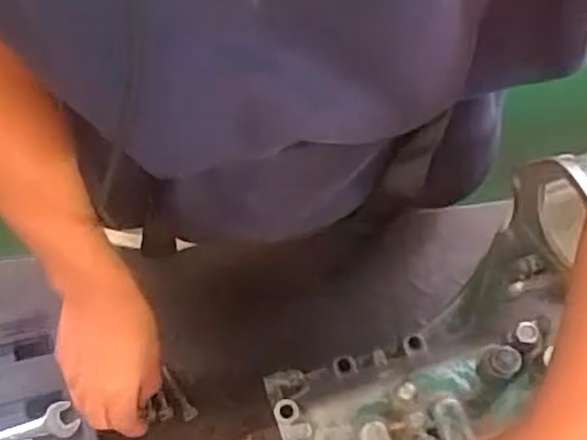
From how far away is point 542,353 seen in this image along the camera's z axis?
47.8cm

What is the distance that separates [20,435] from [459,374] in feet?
1.17

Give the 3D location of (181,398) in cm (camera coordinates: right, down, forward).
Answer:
(-9.9, 15.9, 62.7)

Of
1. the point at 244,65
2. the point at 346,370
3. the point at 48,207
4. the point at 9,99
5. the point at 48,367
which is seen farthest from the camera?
the point at 48,367

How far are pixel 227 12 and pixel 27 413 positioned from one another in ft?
1.39

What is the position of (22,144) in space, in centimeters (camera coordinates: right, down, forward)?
(-16.6, -4.7, 43.5)

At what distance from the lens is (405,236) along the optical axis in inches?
28.18

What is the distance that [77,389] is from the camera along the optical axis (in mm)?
537

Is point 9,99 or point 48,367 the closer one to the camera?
point 9,99

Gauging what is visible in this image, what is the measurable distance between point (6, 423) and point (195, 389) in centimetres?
16.6

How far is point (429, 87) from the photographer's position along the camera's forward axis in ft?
1.16

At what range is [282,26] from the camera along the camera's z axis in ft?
1.06

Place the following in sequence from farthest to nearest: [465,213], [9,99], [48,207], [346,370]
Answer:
[465,213]
[346,370]
[48,207]
[9,99]

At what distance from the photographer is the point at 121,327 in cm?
51.7

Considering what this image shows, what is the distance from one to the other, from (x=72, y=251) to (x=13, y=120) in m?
0.10

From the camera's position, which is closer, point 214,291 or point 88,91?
point 88,91

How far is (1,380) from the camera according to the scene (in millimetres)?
599

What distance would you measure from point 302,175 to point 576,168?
0.17m

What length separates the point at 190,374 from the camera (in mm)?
636

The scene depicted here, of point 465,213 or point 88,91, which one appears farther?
point 465,213

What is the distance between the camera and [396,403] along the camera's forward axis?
1.552 feet

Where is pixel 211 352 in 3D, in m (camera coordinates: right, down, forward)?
(-0.074, 0.121, 0.647)

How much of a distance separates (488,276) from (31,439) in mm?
388
